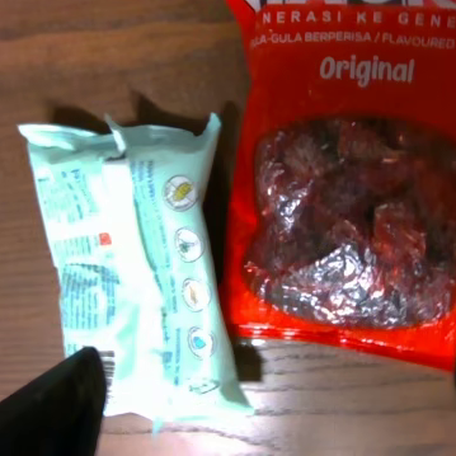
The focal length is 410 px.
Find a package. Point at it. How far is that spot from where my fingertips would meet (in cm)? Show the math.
Where the fingertips would meet: at (269, 376), depth ≈ 9.5 cm
Package: at (120, 181), depth ≈ 15.1 cm
Forward = object depth - fingertip depth = 15.1 - 9.5 = 5.6 cm
Right of the fingertips ≈ -5.5 cm
Down from the fingertips ≈ -5.1 cm
Total distance = sqrt(forward^2 + right^2 + down^2) = sqrt(5.6^2 + (-5.5)^2 + (-5.1)^2) = 9.4 cm
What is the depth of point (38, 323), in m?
0.192
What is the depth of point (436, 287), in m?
0.143
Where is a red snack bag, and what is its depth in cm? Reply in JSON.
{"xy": [374, 153], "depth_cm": 13.6}
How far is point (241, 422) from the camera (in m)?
0.191
